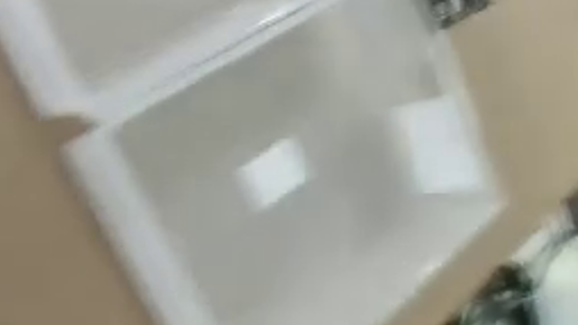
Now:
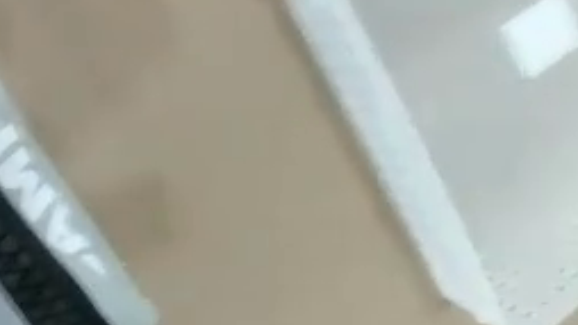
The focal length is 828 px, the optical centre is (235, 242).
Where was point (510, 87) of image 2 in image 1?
[250, 217]
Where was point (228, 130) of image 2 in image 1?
[21, 258]
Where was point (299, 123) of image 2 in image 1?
[78, 252]
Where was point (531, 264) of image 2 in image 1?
out of view
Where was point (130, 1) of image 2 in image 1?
out of view
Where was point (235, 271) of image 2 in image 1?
out of view
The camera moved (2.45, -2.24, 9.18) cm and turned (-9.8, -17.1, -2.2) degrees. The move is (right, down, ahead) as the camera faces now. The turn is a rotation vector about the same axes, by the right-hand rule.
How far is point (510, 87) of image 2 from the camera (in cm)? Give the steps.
Same point in image 1: (250, 217)
Lens distortion: too large to triangulate
Estimated depth ≈ 45.5 cm
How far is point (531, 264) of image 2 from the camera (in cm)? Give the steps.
Same point in image 1: out of view, so can't triangulate
Estimated depth ≈ 44.3 cm
